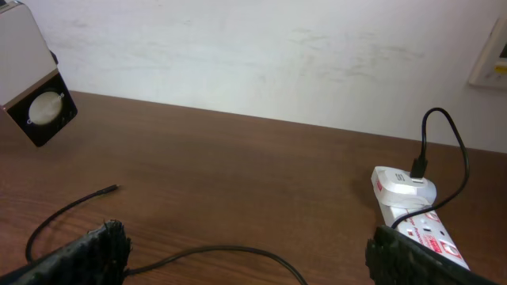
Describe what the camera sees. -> A brown tabletop against a pale wall, with a black cable across it, a white device on the right with a black plug on top, a white and black object at the left, and dark gripper fingers at the bottom.
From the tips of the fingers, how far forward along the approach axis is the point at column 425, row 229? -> 163 mm.
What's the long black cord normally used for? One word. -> Charging
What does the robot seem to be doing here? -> It looks like it's working with a cable, probably plugging or unplugging it.
